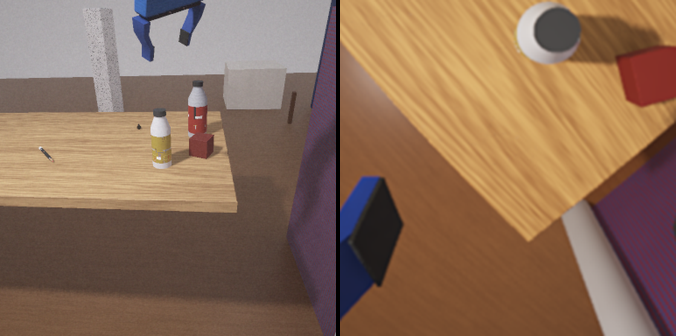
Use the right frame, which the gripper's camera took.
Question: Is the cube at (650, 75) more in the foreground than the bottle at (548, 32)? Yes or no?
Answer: no

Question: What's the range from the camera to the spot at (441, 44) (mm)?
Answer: Looks like 358 mm.

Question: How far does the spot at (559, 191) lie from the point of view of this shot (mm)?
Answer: It's 410 mm away.

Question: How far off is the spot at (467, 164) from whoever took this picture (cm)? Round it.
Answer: It's roughly 40 cm from the lens.

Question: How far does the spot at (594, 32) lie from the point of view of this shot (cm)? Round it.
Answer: Roughly 36 cm from the viewpoint.

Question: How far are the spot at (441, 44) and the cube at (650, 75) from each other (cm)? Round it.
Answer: Estimated: 21 cm.

